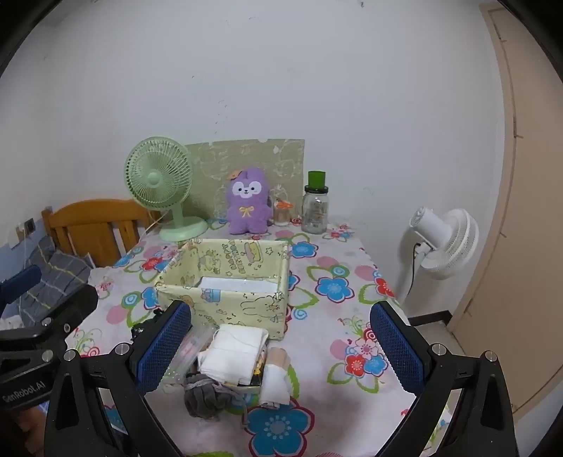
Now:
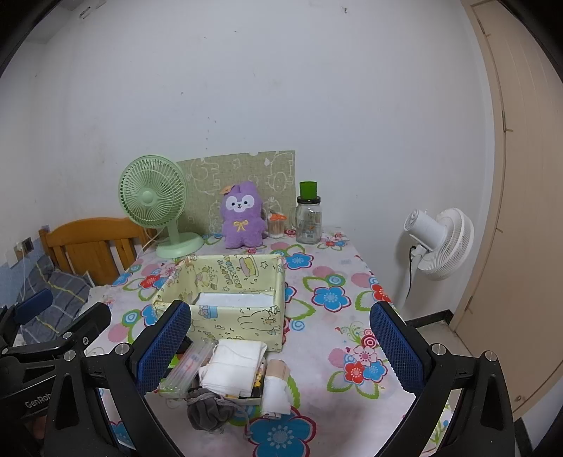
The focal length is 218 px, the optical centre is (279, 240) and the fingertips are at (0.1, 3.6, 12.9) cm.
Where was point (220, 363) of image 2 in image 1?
[220, 349]
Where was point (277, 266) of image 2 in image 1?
[282, 253]
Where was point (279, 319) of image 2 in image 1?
[283, 306]
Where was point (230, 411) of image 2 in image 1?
[227, 399]
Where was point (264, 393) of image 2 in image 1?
[264, 382]
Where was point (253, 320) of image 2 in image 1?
[256, 305]
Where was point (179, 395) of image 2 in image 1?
[177, 380]
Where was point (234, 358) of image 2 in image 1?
[234, 345]
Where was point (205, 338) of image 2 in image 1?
[205, 322]
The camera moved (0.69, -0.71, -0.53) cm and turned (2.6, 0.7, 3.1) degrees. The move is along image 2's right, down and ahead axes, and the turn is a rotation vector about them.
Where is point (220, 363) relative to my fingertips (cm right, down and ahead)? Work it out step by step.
Same point in image 1: (220, 349)
Lens distortion: too large to triangulate
Depth ~ 24.4 cm
Right of the camera ~ -7.8 cm
Down from the camera ~ 16.1 cm
Offset = (right, down, depth) - fingertips = (-7.8, 16.1, 24.4) - (0.1, 3.6, 12.9) = (-7.9, 12.5, 11.5) cm
Between the fingers? no
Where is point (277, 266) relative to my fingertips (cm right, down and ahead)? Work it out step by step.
Same point in image 1: (282, 253)
Lens distortion: small
With the camera's turn undone = (282, 253) rotated by (-2.6, -0.7, -3.1) degrees = (280, 263)
Disparity in x = 280 - 277 = 3 px, too small to triangulate
Depth ~ 37.4 cm
Right of the camera = (x - centre x) * depth / focal length = (277 - 279) * 37.4 / 218 = -0.3 cm
Down from the camera = (y - centre y) * depth / focal length = (266 - 240) * 37.4 / 218 = 4.5 cm
Offset = (right, down, depth) - fingertips = (-0.3, 4.5, 37.4) - (0.1, 3.6, 12.9) = (-0.4, 0.9, 24.5) cm
Between the fingers? no
